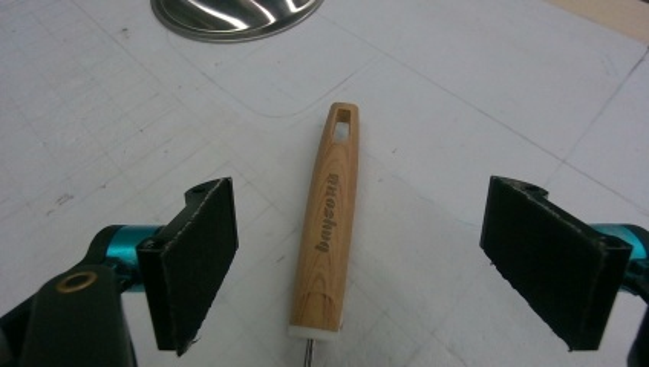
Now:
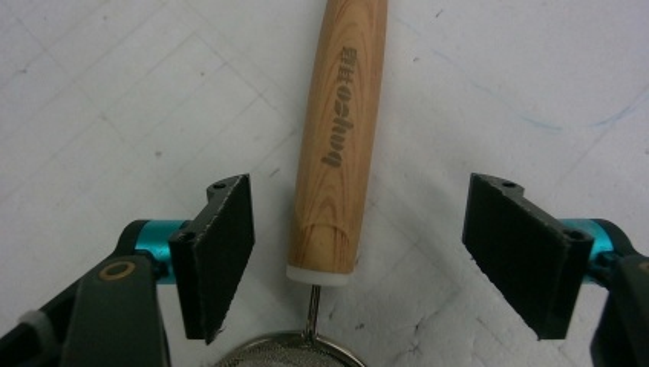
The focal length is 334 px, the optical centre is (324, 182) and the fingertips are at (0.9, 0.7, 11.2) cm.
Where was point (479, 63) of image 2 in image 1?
[423, 183]
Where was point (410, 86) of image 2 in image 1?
[377, 198]
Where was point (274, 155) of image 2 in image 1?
[281, 246]
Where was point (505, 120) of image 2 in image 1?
[443, 220]
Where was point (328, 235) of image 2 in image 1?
[319, 301]
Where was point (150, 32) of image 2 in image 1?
[197, 161]
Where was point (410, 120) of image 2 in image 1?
[378, 221]
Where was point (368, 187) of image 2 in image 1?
[348, 267]
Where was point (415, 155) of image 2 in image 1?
[382, 245]
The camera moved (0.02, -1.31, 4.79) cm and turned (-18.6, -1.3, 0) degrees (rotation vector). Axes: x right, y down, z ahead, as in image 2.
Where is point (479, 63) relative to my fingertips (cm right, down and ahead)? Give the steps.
In image 1: (423, 183)
Lens distortion: small
Corrected for the turn = (423, 183) rotated by (18.6, 1.3, 0) degrees = (437, 70)
Shift in x = 437 − 479 = -42 px
Pixels from centre = 437 − 324 = 113 px
Depth = (focal length × move right − pixels from centre × move ahead) / shift = (334 × 0.02 − 113 × 4.79) / (-42) = (6.68 − 541.27) / (-42) = -534.59 / (-42) = 12.7 cm
Right of the camera = (x − centre x) × depth / focal length = (479 − 324) × 12.7 / 334 = 5.9 cm
Down from the camera = (y − centre y) × depth / focal length = (63 − 182) × 12.7 / 334 = -4.5 cm
Offset = (right, down, depth) − fingertips = (5.9, -4.5, 12.7) − (0.9, 0.7, 11.2) = (5.0, -5.2, 1.5) cm
Between the fingers? no
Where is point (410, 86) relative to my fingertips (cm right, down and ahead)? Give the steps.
In image 1: (377, 198)
Lens distortion: small
Corrected for the turn = (377, 198) rotated by (18.6, 1.3, 0) degrees = (387, 87)
Shift in x = 387 − 410 = -23 px
Pixels from centre = 387 − 324 = 63 px
Depth = (focal length × move right − pixels from centre × move ahead) / shift = (334 × 0.02 − 63 × 4.79) / (-23) = (6.68 − 301.77) / (-23) = -295.09 / (-23) = 12.8 cm
Right of the camera = (x − centre x) × depth / focal length = (410 − 324) × 12.8 / 334 = 3.3 cm
Down from the camera = (y − centre y) × depth / focal length = (86 − 182) × 12.8 / 334 = -3.7 cm
Offset = (right, down, depth) − fingertips = (3.3, -3.7, 12.8) − (0.9, 0.7, 11.2) = (2.4, -4.4, 1.6) cm
Between the fingers? no
